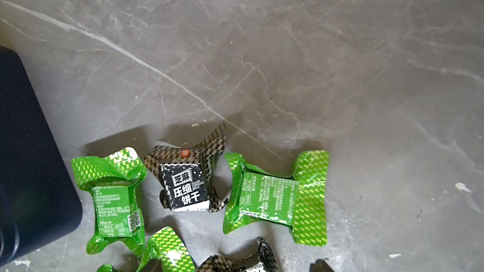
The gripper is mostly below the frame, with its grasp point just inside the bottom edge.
For the jaws to reach the shallow navy blue storage box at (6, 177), they need to travel 0.165 m left, 0.005 m up and 0.063 m forward.
I need to move sideways to line up with the green packet at (280, 199), and the move is 0.036 m right.
Only counting the approach direction, the green packet at (280, 199) is forward of the fingertip plane by 0.063 m.
